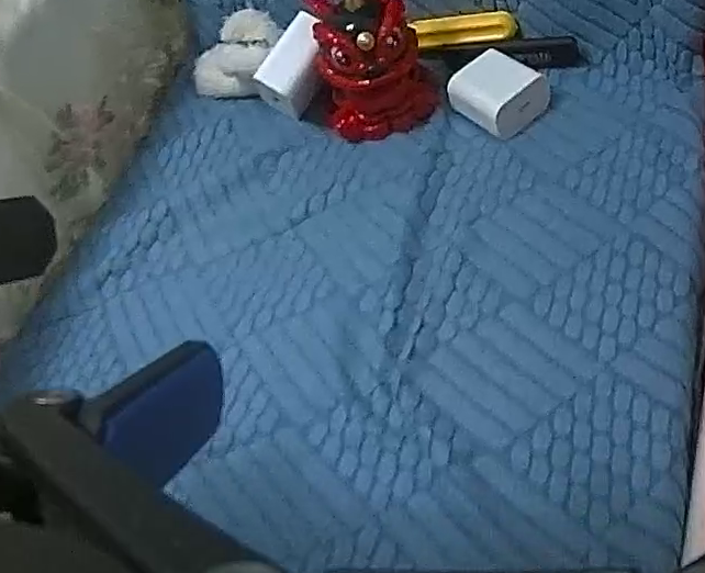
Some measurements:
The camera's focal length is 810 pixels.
Depth to point <196, 180>, please. A rough figure will do. Answer in a sentence. -> The distance between the lens and point <196, 180> is 487 millimetres.
Which one's nearer, point <388, 484> or point <186, 271>? Answer in a sentence. -> Comparing point <388, 484> with point <186, 271>, the nearer to the camera is point <388, 484>.
Is point <656, 233> in excess of 910 millimetres from the lens? (Y/N) -> N.
